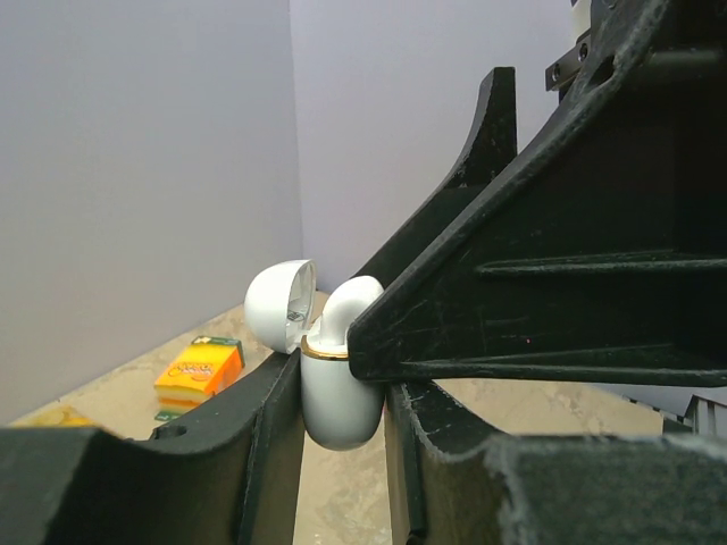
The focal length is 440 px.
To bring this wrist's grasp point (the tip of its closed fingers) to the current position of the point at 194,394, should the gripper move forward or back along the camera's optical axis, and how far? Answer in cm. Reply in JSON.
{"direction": "forward", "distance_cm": 41.3}

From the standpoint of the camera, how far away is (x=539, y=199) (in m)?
0.093

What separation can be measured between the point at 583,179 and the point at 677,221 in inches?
0.85

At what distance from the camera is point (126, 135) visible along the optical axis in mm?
594

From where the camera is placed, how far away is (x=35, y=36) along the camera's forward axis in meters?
0.486

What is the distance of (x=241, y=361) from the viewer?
66.1 cm

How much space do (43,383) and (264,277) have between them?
0.644 m

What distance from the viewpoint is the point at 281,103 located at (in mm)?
804

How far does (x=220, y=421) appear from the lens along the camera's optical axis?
77mm

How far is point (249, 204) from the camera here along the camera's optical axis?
0.806 meters

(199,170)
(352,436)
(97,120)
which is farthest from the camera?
(199,170)

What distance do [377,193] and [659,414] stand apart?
1.808ft

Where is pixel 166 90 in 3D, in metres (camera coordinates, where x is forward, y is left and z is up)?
(0.621, 0.289, 0.263)

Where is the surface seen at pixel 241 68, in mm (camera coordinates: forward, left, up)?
(714, 210, 337)

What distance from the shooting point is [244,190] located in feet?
2.583

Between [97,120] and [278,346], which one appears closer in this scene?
[278,346]

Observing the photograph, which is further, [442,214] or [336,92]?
[336,92]

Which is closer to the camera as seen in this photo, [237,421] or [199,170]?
[237,421]

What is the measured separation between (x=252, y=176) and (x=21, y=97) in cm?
35.4

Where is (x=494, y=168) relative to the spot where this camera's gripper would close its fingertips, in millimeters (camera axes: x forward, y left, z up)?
(42, -61, 71)

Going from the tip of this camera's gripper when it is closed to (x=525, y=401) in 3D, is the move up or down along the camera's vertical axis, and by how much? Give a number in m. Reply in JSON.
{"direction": "down", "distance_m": 0.152}

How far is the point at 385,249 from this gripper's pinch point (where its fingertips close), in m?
0.058

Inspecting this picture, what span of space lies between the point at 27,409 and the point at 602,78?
73.2 cm

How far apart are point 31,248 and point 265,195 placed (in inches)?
15.19

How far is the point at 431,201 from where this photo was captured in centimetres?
18.9

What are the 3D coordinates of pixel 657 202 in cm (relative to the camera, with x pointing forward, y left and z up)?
(9.2, -6.0, 1.5)

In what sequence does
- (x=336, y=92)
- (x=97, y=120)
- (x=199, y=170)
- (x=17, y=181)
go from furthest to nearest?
1. (x=336, y=92)
2. (x=199, y=170)
3. (x=97, y=120)
4. (x=17, y=181)
